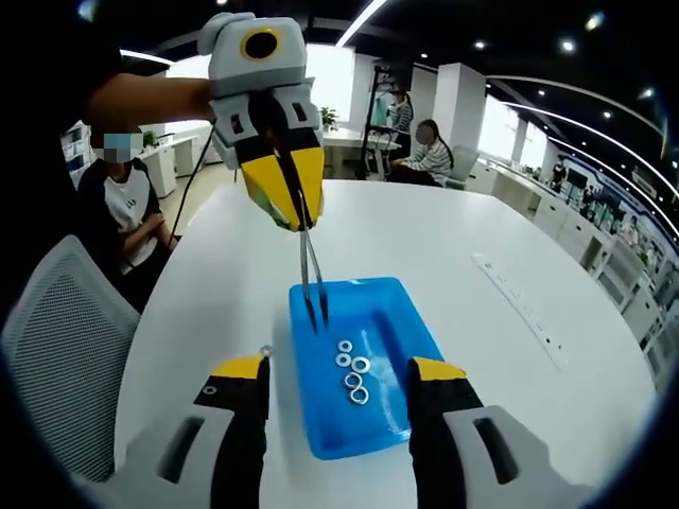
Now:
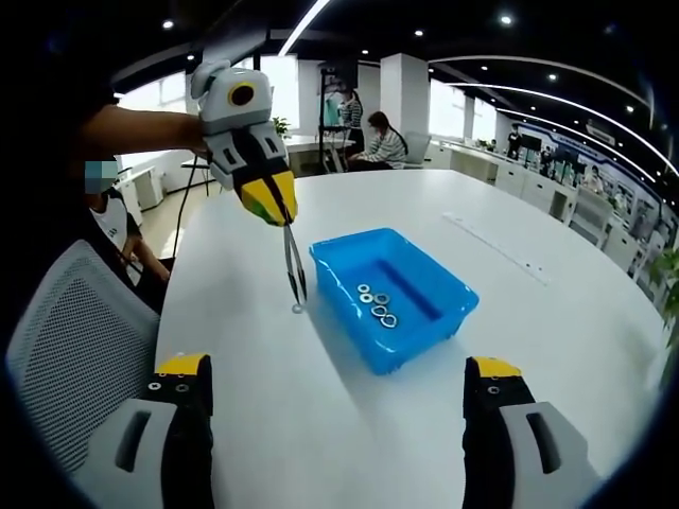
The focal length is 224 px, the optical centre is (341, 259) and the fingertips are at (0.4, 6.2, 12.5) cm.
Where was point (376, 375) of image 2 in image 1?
[320, 455]
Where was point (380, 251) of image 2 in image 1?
[380, 301]
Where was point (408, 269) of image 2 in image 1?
[404, 333]
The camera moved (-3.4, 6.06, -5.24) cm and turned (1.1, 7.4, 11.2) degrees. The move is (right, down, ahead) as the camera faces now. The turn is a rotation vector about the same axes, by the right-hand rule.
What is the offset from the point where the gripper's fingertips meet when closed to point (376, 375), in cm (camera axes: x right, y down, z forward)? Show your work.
In image 1: (320, 455)
Lens distortion: too large to triangulate
Depth ≈ 18.4 cm
Right of the camera ≈ 3.2 cm
Down from the camera ≈ 10.7 cm
From the fingertips = (right, down, depth) - fingertips = (3.2, 10.7, 18.4) - (0.4, 6.2, 12.5) = (2.8, 4.5, 5.9) cm
Would closing now pinch that exact spot? no
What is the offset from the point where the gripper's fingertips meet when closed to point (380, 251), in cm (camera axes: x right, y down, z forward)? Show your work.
In image 1: (380, 301)
Lens distortion: small
Corrected for the turn = (380, 301) rotated by (-1.1, -7.4, -11.2) degrees = (359, 299)
Shift in y = 299 - 251 = 48 px
Pixels from centre = 299 - 259 = 40 px
Depth = (focal length × move down - pixels from centre × move ahead) / shift = (224 × 6.06 - 40 × (-5.24)) / 48 = (1357.44 - (-209.6)) / 48 = 1567.04 / 48 = 32.6 cm
Right of the camera = (x - centre x) × depth / focal length = (380 - 341) × 32.6 / 224 = 5.7 cm
Down from the camera = (y - centre y) × depth / focal length = (251 - 259) × 32.6 / 224 = -1.2 cm
From the fingertips = (right, down, depth) - fingertips = (5.7, -1.2, 32.6) - (0.4, 6.2, 12.5) = (5.3, -7.4, 20.1) cm
Would closing now pinch that exact spot? no
